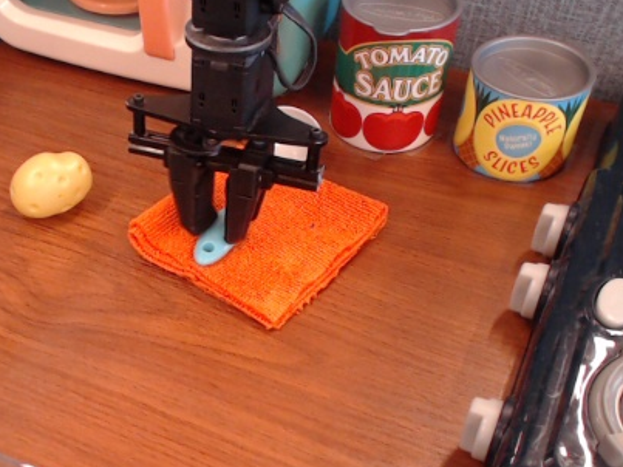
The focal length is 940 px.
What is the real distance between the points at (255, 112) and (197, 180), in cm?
4.6
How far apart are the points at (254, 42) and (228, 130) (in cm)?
4.6
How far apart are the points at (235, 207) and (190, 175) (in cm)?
2.8
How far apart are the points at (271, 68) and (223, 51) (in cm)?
5.3
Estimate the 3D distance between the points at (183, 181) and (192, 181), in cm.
0.5
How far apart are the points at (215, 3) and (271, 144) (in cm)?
7.7
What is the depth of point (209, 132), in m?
0.45
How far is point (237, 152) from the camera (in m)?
0.47
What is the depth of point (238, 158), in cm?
46.4
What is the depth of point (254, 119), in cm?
45.6
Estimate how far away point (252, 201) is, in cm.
46.5
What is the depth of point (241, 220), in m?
0.47
